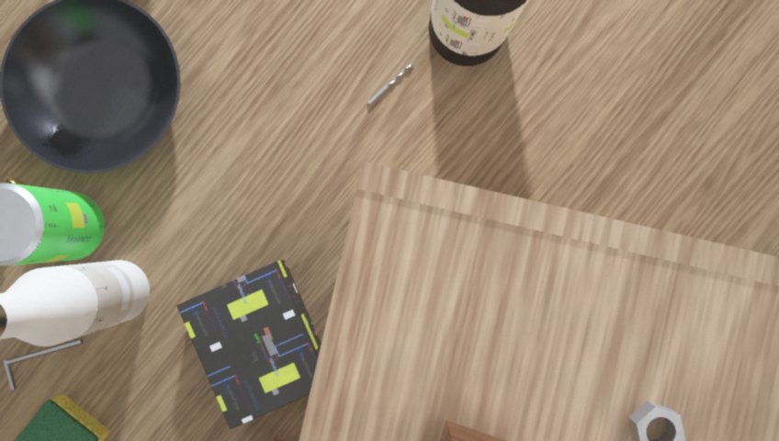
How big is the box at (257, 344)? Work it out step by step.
Actual size ~ 12.1 cm
Endpoints: (230, 282), (284, 405)
Size in pixels = sqrt((284 - 230)**2 + (405 - 282)**2) = 134 px
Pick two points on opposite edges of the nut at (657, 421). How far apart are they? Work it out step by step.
Actual size ~ 2.1 cm
Endpoints: (629, 421), (681, 421)
Size in pixels = 681 - 629 = 52 px
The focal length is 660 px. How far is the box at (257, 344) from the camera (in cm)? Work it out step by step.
Distance from the camera = focal length * actual size / size in pixels = 660 * 12.1 / 134 = 59.6 cm
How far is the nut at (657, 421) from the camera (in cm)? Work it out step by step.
Distance from the camera = focal length * actual size / size in pixels = 660 * 2.1 / 52 = 26.7 cm
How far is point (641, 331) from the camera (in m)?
0.297
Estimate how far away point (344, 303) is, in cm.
29.7
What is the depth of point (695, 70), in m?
0.647
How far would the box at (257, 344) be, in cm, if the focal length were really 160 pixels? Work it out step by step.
Distance from the camera = focal length * actual size / size in pixels = 160 * 12.1 / 134 = 14.4 cm
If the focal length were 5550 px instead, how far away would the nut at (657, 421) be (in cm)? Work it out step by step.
Distance from the camera = focal length * actual size / size in pixels = 5550 * 2.1 / 52 = 224.1 cm
